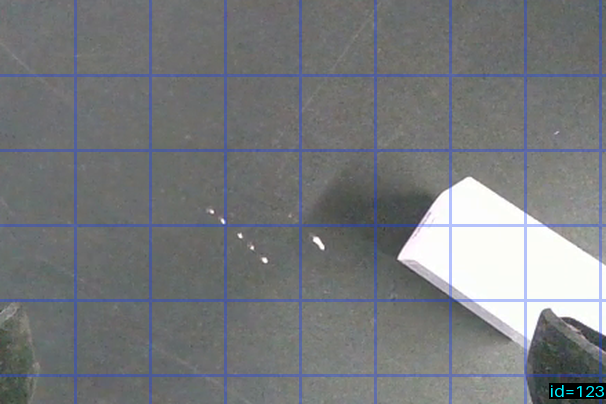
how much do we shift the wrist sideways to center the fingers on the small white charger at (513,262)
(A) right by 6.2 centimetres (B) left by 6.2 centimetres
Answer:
A
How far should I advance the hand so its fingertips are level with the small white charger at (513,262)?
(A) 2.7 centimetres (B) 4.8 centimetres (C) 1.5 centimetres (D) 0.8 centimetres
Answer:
B
